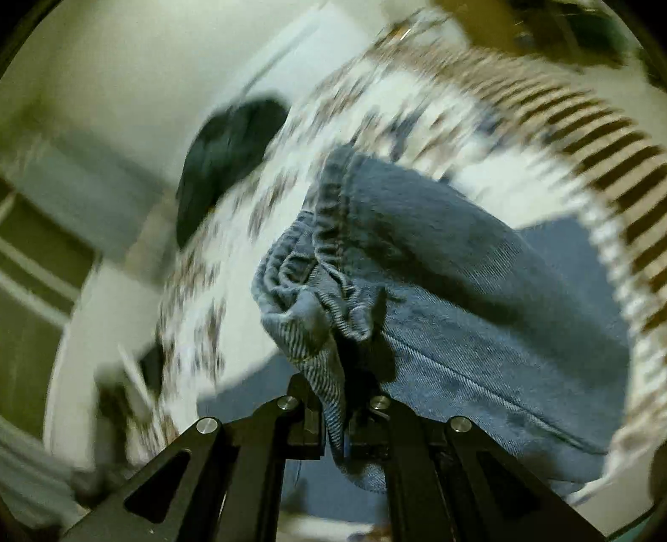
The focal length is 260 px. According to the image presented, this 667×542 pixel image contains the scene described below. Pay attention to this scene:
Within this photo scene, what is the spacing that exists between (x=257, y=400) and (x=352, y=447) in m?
0.457

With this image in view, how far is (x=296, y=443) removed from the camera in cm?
6.7

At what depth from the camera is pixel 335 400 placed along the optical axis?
83 millimetres

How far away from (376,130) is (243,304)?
56.4 cm

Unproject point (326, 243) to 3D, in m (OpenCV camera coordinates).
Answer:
(-0.003, -0.013, 0.127)

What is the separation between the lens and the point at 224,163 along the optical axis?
1486 millimetres

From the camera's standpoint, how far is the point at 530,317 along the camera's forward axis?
13.2 cm

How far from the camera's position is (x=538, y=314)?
13.1 centimetres

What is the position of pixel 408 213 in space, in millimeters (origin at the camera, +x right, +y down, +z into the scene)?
(39, -30, 130)

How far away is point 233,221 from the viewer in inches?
43.60

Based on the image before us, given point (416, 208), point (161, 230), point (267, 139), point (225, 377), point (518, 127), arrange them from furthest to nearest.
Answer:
point (161, 230), point (267, 139), point (225, 377), point (518, 127), point (416, 208)

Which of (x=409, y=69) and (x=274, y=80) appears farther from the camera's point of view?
(x=274, y=80)

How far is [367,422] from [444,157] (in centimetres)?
42.1

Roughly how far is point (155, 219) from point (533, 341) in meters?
2.915

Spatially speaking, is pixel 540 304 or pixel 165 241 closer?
pixel 540 304

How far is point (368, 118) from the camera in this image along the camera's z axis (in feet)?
2.125

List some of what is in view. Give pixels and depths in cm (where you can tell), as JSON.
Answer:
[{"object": "pants", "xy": [329, 292]}, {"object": "denim", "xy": [481, 314], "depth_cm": 14.0}, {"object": "dark garment", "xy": [224, 161], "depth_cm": 148.6}, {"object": "bedspread", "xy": [376, 97], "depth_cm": 70.4}]

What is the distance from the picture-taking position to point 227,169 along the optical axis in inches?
58.85
